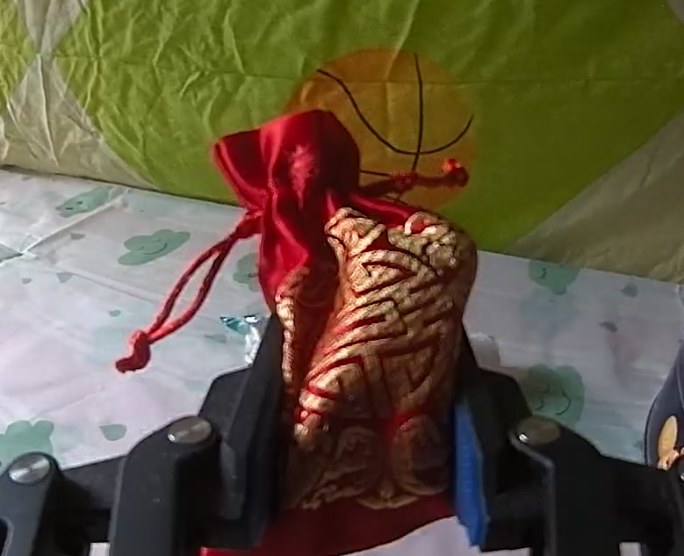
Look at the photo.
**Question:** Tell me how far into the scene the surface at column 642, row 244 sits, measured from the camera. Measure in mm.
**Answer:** Roughly 379 millimetres from the viewpoint.

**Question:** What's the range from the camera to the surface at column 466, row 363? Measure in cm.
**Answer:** Around 10.0 centimetres.

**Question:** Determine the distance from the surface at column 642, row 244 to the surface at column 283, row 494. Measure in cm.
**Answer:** Somewhere around 38.7 centimetres.

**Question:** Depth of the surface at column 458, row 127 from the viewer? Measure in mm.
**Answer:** The depth is 352 millimetres.

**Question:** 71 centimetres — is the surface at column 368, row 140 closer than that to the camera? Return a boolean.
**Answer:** true

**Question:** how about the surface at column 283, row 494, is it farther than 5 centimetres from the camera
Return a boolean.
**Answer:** true

